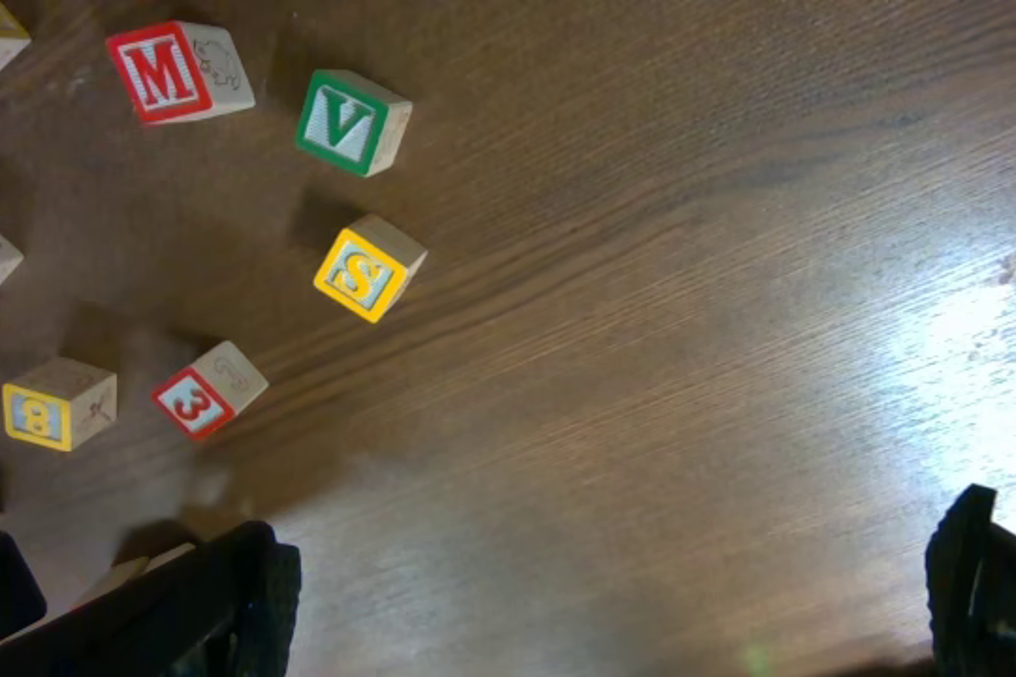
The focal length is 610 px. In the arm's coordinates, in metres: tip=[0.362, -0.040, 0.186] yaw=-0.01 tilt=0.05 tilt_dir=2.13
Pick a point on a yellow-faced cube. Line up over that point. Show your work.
Yellow-faced cube: pixel (375, 256)
Going straight down, the gripper lands at: (595, 252)
Gap right in the picture ≈ -0.089 m
Gap up in the picture ≈ 0.005 m
Picture right, in the arm's axes = (cos(yaw), sin(yaw)) = (cos(-0.01), sin(-0.01)) = (1.000, -0.010)
Picture up, in the arm's axes = (-sin(yaw), cos(yaw)) = (0.010, 1.000)
Move = gap right * picture right + gap up * picture up = -0.089 * (1.000, -0.010) + 0.005 * (0.010, 1.000) = (-0.089, 0.006) m
Target = tip + move = (0.362, -0.040) + (-0.089, 0.006) = (0.273, -0.034) m
Length of the move = sqrt((-0.089)^2 + 0.006^2) = 0.089 m
Lined up before moving (within 0.02 m)? 0.089 >= 0.02, so no
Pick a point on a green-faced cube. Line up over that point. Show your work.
Green-faced cube: pixel (354, 113)
Going straight down, the gripper lands at: (595, 252)
Gap right in the picture ≈ -0.090 m
Gap up in the picture ≈ 0.060 m
Picture right, in the arm's axes = (cos(yaw), sin(yaw)) = (cos(-0.01), sin(-0.01)) = (1.000, -0.010)
Picture up, in the arm's axes = (-sin(yaw), cos(yaw)) = (0.010, 1.000)
Move = gap right * picture right + gap up * picture up = -0.090 * (1.000, -0.010) + 0.060 * (0.010, 1.000) = (-0.089, 0.061) m
Target = tip + move = (0.362, -0.040) + (-0.089, 0.061) = (0.273, 0.021) m
Length of the move = sqrt((-0.089)^2 + 0.061^2) = 0.108 m
Lined up before moving (within 0.02 m)? 0.108 >= 0.02, so no
